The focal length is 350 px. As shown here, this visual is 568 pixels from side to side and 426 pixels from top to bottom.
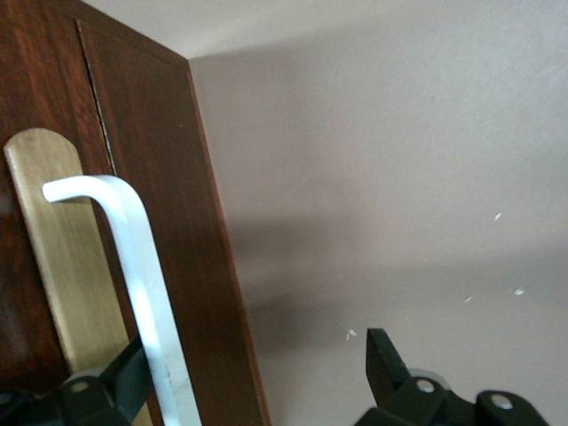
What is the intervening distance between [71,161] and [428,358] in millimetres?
263

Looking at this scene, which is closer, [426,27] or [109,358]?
[109,358]

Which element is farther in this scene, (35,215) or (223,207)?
(223,207)

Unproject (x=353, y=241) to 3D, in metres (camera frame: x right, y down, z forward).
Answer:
(0.050, 0.019, 0.259)

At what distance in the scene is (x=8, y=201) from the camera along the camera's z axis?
120 millimetres

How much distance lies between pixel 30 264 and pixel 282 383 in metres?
0.229

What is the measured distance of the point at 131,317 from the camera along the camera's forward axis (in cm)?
16.4

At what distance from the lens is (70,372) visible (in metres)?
0.129

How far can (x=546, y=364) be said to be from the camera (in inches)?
9.38

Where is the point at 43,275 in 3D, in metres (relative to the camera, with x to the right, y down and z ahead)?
(-0.090, 0.022, 0.126)

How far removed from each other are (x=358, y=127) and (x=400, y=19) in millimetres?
75

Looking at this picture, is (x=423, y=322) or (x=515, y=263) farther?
(x=423, y=322)

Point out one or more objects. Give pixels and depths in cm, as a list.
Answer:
- brass plate (49, 267): 12.6 cm

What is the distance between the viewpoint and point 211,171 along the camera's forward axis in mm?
277

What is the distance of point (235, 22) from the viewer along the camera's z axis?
0.841 feet

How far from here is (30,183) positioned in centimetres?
12.6

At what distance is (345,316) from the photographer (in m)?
0.270

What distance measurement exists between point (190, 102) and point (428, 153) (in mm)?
179
